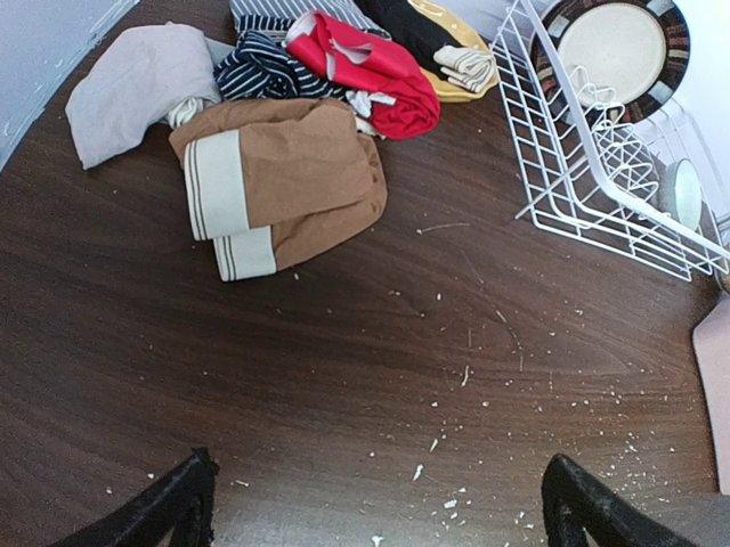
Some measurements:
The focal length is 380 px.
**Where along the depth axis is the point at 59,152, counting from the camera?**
approximately 213 mm

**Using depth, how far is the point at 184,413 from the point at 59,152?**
approximately 220 mm

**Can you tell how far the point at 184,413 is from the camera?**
approximately 203 mm

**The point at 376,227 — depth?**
approximately 290 mm

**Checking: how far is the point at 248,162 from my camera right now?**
approximately 213 mm

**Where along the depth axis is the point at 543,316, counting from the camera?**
approximately 324 mm

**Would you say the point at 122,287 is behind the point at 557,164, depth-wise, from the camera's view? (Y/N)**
N

